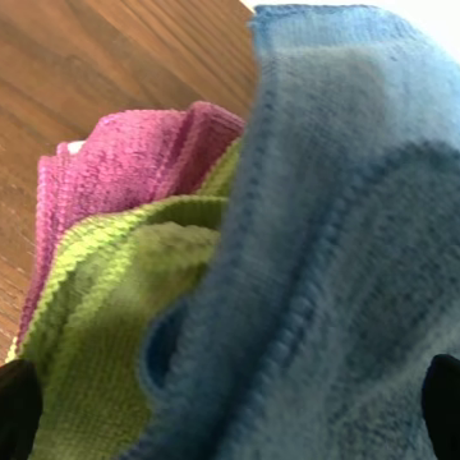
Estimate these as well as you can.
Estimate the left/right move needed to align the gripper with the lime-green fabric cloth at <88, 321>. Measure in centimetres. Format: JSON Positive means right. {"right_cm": -3.1}
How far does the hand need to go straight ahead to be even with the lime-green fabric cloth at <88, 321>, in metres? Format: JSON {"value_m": 0.008}
